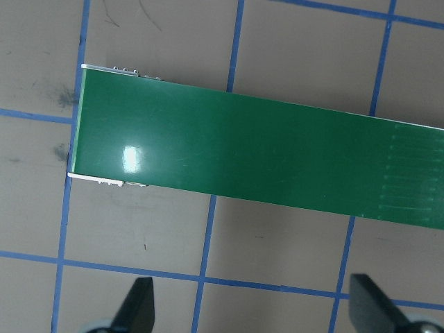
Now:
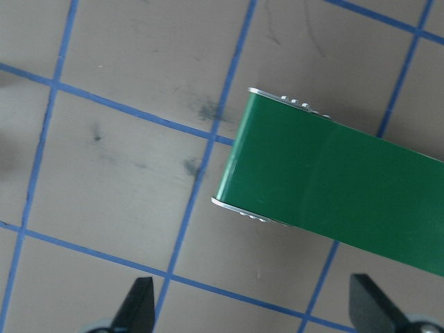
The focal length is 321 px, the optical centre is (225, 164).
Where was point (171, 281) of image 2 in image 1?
[64, 266]
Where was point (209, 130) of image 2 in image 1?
[70, 116]
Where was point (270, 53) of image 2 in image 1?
[111, 36]
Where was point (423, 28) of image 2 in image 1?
out of view
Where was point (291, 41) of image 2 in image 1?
[129, 22]
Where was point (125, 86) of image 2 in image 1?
out of view
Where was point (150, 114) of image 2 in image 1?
[14, 110]
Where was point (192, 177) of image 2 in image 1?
[64, 162]
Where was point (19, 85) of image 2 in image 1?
out of view
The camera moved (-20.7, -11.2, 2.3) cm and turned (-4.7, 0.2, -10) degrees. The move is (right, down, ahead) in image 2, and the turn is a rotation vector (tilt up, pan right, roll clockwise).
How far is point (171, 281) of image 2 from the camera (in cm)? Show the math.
Match in image 1: (64, 266)
Lens distortion: small
Without the rotation = (64, 266) rotated by (4.7, -0.2, 10) degrees = (53, 209)
Parallax in x = 53 - 171 = -118 px
Pixels from centre = 53 - 225 = -172 px
Depth = (focal length · move right - pixels from centre · move ahead) / parallax = (321 · (-20.7) - (-172) · 2.3) / (-118) = (-6644.7 - (-395.6)) / (-118) = -6249.1 / (-118) = 53.0 cm
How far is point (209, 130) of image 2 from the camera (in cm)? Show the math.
Match in image 1: (70, 116)
Lens distortion: small
Without the rotation = (70, 116) rotated by (4.7, -0.2, 10) degrees = (79, 62)
Parallax in x = 79 - 209 = -130 px
Pixels from centre = 79 - 225 = -146 px
Depth = (focal length · move right - pixels from centre · move ahead) / parallax = (321 · (-20.7) - (-146) · 2.3) / (-130) = (-6644.7 - (-335.8)) / (-130) = -6308.9 / (-130) = 48.5 cm
